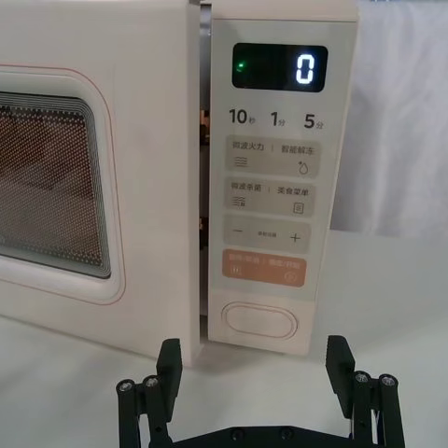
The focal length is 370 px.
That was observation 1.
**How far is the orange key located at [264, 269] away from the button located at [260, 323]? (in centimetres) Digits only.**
4.8

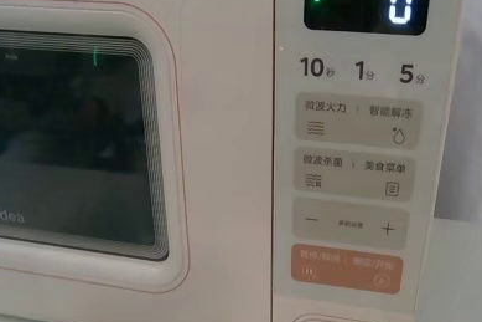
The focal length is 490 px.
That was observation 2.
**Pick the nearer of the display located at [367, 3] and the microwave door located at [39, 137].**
display

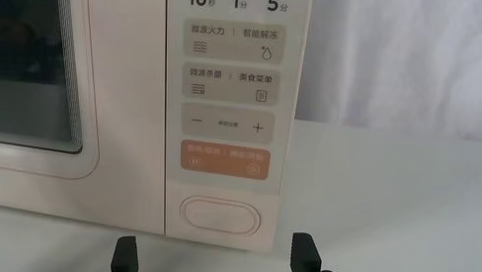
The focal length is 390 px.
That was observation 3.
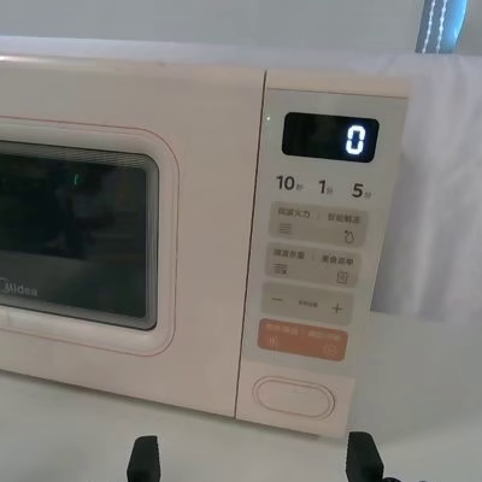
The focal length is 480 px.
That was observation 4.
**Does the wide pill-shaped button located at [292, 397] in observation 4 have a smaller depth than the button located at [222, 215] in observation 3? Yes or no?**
No

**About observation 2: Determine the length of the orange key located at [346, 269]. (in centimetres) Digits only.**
6.0

